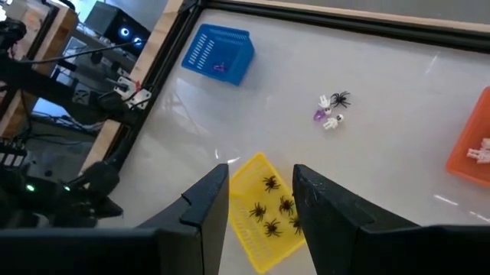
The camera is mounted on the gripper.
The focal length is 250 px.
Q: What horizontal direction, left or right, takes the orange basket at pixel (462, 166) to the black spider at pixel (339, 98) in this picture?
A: left
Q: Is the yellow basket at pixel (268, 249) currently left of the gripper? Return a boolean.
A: False
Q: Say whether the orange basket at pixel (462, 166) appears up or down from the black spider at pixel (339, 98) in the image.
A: down
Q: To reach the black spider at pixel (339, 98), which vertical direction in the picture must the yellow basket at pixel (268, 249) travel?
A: up
